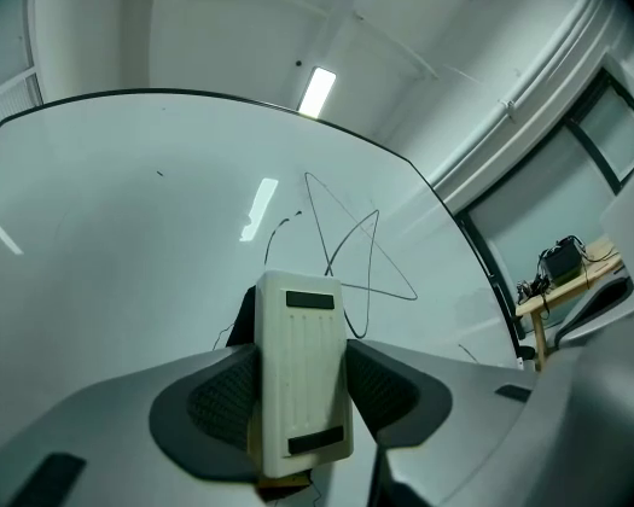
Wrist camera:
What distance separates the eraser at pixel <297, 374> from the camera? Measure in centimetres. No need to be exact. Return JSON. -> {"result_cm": 8}
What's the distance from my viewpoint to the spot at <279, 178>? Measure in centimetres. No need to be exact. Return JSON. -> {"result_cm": 20}
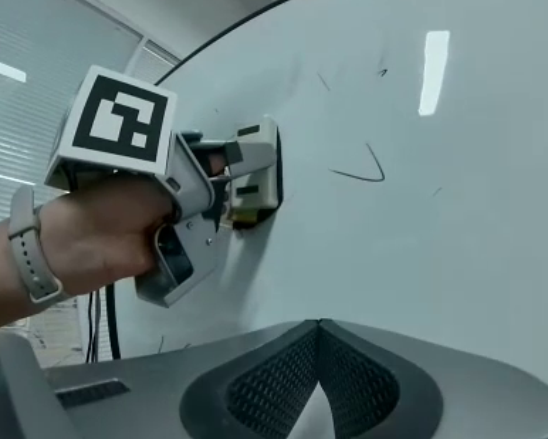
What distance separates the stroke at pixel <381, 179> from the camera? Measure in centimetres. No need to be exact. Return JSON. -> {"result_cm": 19}
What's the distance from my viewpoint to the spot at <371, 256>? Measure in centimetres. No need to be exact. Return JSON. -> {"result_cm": 19}
